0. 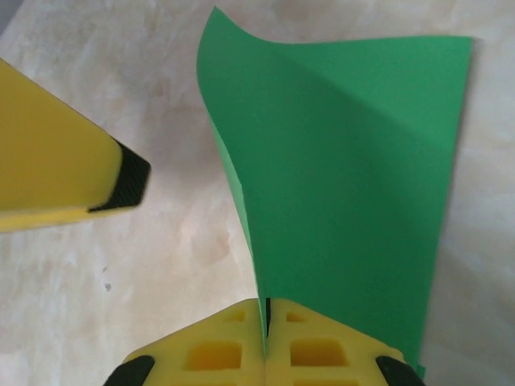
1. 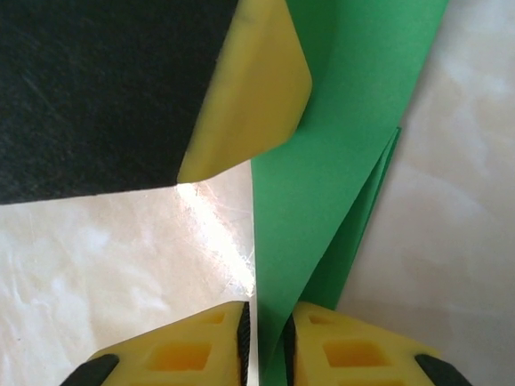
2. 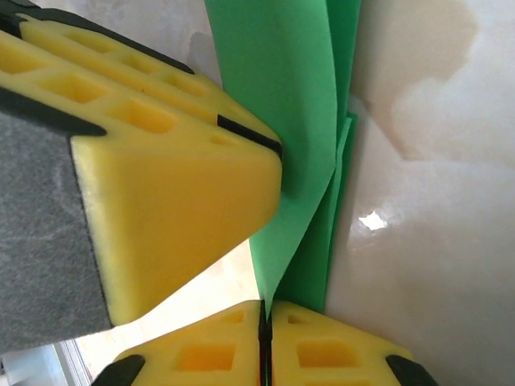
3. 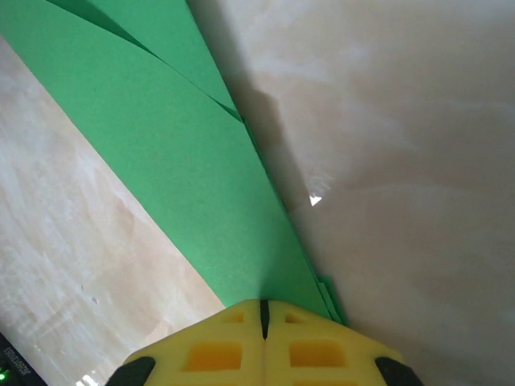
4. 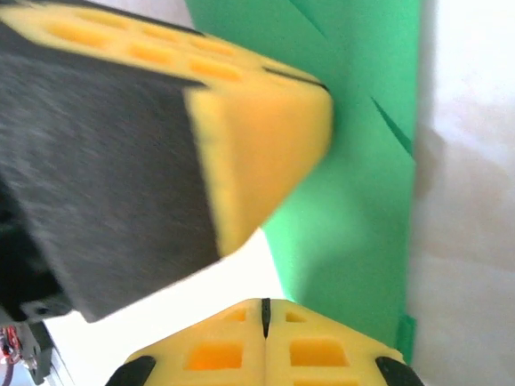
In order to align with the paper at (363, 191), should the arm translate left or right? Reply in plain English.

That's right.

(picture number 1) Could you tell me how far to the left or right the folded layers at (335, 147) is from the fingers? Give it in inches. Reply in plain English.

That's 0.7in to the right.

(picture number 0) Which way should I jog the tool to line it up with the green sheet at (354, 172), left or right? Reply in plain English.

That's right.

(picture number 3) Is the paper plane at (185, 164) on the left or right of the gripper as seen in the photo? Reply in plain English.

Left, as far as I can tell.

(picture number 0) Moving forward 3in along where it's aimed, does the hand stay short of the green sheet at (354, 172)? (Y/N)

N

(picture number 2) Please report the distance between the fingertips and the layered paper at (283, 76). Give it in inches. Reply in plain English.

That's about 2.4in.

